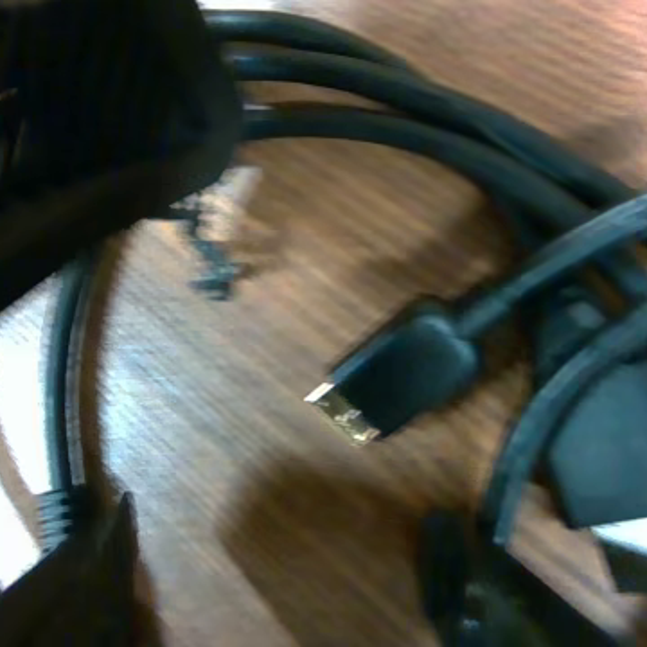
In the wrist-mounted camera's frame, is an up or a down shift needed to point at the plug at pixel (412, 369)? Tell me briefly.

That's a move up.

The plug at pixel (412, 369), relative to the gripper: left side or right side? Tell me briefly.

Confirmed: right.

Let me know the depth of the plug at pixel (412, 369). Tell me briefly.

About 9.2 cm from the camera.

